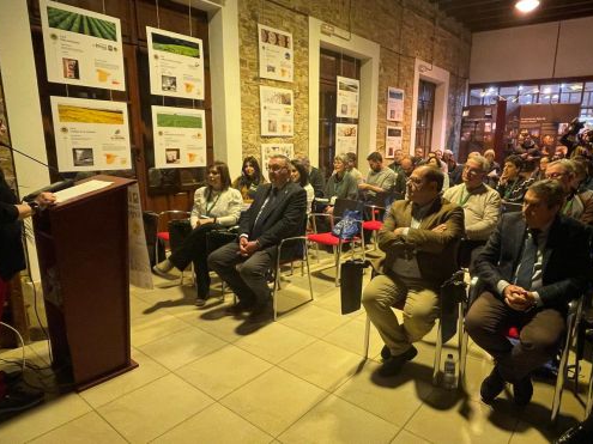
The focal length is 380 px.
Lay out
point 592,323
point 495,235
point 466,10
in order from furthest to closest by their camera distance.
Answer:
point 466,10 → point 495,235 → point 592,323

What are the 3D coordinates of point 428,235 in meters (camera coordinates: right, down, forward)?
(0.77, 0.08, 2.16)

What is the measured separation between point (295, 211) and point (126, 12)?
3.06 m

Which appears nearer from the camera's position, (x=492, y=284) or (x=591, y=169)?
(x=492, y=284)

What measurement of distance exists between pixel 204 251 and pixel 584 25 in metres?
10.5

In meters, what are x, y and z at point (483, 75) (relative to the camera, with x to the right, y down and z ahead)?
(5.21, -4.07, 10.19)

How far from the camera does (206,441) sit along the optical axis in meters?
1.87

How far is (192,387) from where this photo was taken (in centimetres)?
229

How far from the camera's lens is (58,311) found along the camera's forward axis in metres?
2.31

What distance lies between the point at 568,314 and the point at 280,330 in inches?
75.3

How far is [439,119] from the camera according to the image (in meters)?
9.69

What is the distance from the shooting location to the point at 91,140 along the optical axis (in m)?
4.07

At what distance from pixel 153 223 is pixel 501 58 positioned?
1004cm

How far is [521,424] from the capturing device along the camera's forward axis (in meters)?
1.86

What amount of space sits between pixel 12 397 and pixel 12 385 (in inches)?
5.5

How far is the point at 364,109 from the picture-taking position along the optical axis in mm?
7452

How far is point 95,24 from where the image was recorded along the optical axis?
12.9 feet

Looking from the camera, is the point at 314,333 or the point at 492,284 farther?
the point at 314,333

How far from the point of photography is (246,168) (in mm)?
4754

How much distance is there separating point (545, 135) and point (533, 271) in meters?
8.44

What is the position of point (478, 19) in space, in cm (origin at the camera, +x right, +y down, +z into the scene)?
(464, -515, 933)

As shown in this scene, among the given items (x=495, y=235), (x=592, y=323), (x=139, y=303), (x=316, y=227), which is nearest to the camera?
(x=592, y=323)
